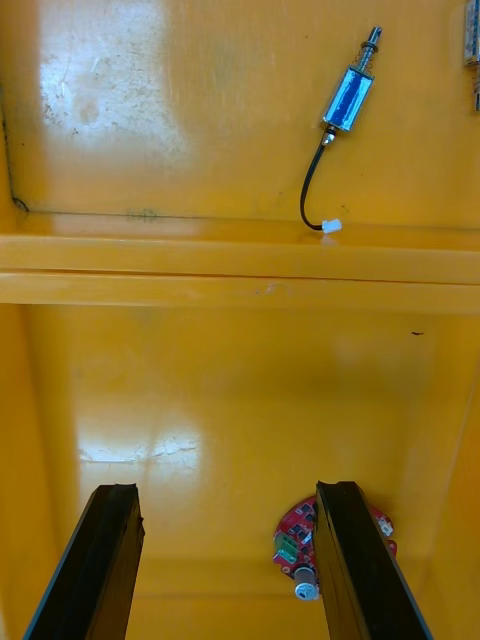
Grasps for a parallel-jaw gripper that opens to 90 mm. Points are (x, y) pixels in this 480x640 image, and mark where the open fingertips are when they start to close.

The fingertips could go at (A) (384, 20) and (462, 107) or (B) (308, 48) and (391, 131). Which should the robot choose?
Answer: B

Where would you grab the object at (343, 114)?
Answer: [[324, 63], [383, 97]]

